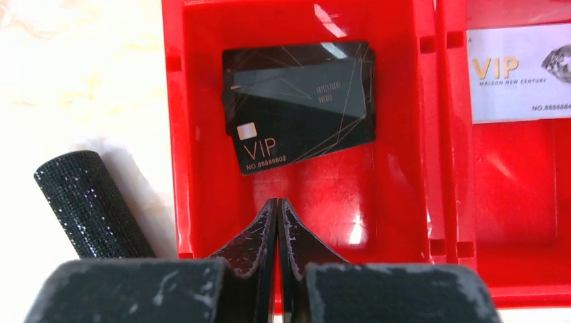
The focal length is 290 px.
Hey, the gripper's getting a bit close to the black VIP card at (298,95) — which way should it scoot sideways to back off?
left
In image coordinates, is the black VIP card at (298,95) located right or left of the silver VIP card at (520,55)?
left
